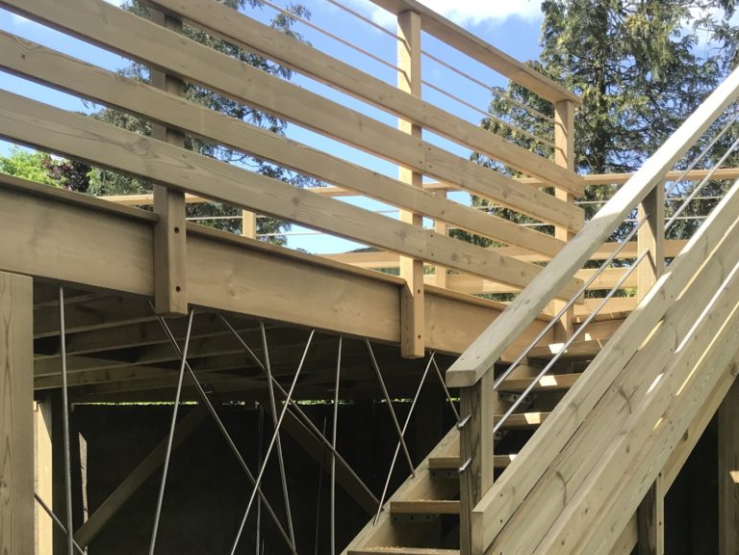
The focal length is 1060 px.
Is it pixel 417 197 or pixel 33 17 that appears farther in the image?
pixel 417 197

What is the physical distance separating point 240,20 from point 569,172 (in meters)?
2.38

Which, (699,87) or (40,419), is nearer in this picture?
(40,419)

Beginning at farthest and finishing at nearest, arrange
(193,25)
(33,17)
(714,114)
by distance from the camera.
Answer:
1. (714,114)
2. (193,25)
3. (33,17)

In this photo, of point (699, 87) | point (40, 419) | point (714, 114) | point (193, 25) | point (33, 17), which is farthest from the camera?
point (699, 87)

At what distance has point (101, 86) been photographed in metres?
3.00

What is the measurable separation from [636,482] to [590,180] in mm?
3054

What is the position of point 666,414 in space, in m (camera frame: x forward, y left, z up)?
(3.92, -1.09, -0.50)

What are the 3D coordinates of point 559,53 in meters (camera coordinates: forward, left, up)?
(15.87, -2.83, 3.33)

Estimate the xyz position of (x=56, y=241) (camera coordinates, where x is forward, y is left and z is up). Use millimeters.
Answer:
(2921, 860, 99)

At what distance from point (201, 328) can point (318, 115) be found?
110 cm

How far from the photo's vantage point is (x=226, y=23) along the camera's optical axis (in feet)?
11.6

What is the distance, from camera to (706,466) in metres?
7.56

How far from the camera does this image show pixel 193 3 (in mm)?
3388

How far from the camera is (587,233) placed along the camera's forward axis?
348 centimetres

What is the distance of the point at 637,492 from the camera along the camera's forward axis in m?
3.74

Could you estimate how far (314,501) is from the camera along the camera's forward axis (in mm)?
8711

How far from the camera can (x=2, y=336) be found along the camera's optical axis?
2.75m

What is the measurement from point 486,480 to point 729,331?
198 cm

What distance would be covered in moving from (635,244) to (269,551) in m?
3.72

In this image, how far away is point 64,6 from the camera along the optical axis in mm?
2915

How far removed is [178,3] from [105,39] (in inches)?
15.1

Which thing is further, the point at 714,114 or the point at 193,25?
the point at 714,114
